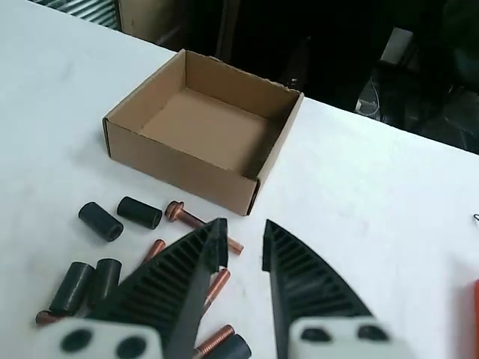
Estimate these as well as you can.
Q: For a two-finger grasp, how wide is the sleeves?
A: About 0.018m
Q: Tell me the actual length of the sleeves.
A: About 0.037m
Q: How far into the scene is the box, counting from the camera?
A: About 0.301m
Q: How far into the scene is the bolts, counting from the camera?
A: About 0.296m
